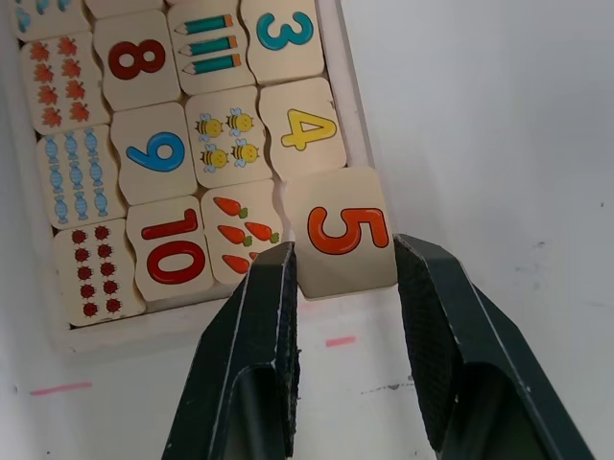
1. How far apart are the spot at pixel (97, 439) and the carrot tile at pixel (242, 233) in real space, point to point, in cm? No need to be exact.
10 cm
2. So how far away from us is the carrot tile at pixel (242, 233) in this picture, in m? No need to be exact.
0.14 m
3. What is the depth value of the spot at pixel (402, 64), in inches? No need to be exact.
6 in
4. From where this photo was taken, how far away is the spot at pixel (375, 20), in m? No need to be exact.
0.14 m
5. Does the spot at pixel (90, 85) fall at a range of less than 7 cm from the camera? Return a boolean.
False
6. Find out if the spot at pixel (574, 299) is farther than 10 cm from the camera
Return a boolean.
True
